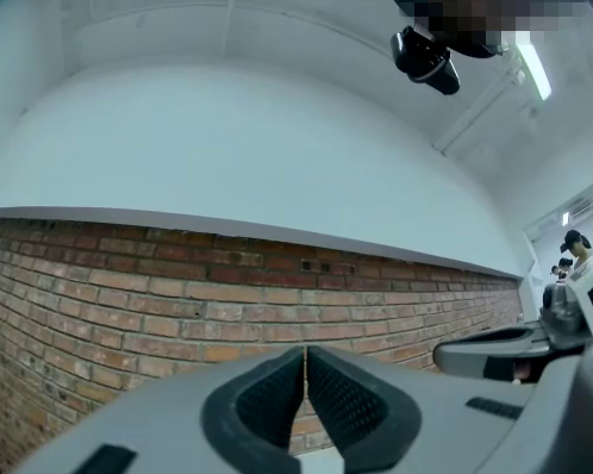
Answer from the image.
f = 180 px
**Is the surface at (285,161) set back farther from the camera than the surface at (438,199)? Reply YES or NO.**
NO

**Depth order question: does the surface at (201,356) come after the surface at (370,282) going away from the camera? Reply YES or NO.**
NO

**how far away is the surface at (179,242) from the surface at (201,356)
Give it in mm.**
350 millimeters

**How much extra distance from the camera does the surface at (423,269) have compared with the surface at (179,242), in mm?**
275 millimeters

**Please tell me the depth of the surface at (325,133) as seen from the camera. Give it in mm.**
844 millimeters

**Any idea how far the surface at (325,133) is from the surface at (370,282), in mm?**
735 millimeters

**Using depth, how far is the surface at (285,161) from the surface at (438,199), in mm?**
1004 millimeters

